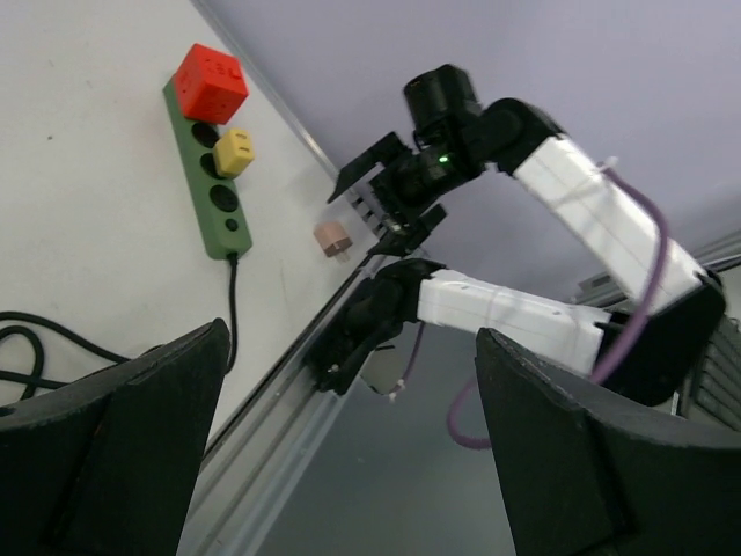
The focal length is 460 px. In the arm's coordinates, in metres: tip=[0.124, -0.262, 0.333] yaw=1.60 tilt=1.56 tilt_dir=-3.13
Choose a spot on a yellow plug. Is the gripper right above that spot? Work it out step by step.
Yellow plug: at (233, 150)
Spot straight below the gripper: (63, 495)
Offset right in the picture ≈ 0.013 m
Offset up in the picture ≈ 0.347 m
Picture right, in the arm's axes = (cos(yaw), sin(yaw)) = (cos(1.60), sin(1.60)) = (-0.029, 1.000)
Picture up, in the arm's axes = (-sin(yaw), cos(yaw)) = (-1.000, -0.029)
Move = offset right × picture right + offset up × picture up = 0.013 × (-0.029, 1.000) + 0.347 × (-1.000, -0.029) = (-0.347, 0.003) m
Goal = tip + move = (0.124, -0.262) + (-0.347, 0.003) = (-0.223, -0.259) m
Distance to move = √((-0.347)² + 0.003²) = 0.347 m
Lined up (within 0.02 m)? 0.347 ≥ 0.02, so no
